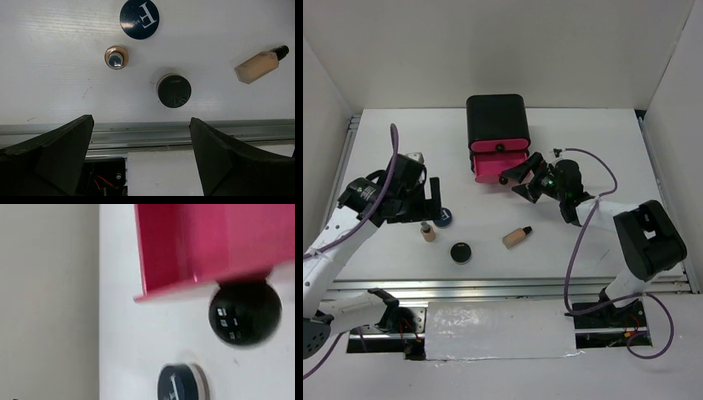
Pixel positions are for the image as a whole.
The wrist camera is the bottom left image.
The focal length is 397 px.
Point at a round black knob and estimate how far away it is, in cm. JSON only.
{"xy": [245, 314], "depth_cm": 15.7}
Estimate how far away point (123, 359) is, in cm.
59.6
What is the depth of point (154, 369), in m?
0.483
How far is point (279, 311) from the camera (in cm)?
15.9
